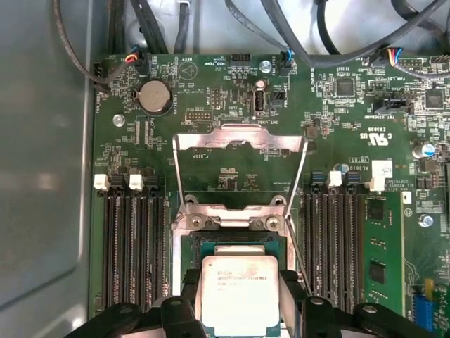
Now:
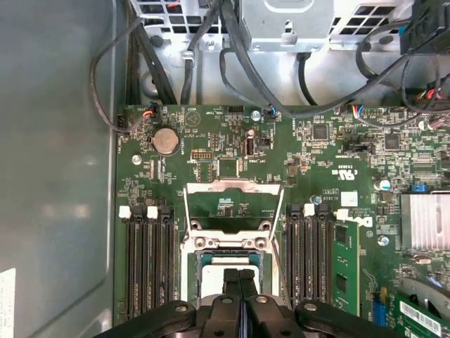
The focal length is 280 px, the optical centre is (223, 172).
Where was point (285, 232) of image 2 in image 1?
[303, 210]
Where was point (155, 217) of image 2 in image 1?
[140, 188]
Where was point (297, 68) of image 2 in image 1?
[315, 13]
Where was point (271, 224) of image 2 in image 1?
[286, 198]
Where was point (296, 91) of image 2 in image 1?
[314, 41]
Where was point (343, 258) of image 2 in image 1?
[379, 240]
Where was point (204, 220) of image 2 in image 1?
[201, 194]
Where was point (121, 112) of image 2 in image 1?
[99, 61]
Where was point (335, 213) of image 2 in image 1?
[366, 183]
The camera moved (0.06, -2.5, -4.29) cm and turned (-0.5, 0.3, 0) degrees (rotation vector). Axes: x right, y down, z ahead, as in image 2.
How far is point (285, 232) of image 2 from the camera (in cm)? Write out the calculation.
Same point in image 1: (303, 210)
Lens distortion: small
Corrected for the turn = (303, 210) rotated by (0.5, -0.3, 0) degrees = (301, 207)
Disparity in y = 207 − 232 = -25 px
Pixels from centre = 207 − 172 = 35 px
Depth = (focal length × move down − pixels from centre × move ahead) / disparity = (280 × (-2.5) − 35 × (-4.29)) / (-25) = (-700 − (-150.15)) / (-25) = -549.85 / (-25) = 22.0 cm
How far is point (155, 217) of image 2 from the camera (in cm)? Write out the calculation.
Same point in image 1: (140, 188)
Lens distortion: small
Corrected for the turn = (140, 188) rotated by (0.5, -0.3, 0) degrees = (138, 186)
Disparity in y = 186 − 217 = -31 px
Pixels from centre = 186 − 172 = 14 px
Depth = (focal length × move down − pixels from centre × move ahead) / disparity = (280 × (-2.5) − 14 × (-4.29)) / (-31) = (-700 − (-60.06)) / (-31) = -639.94 / (-31) = 20.6 cm
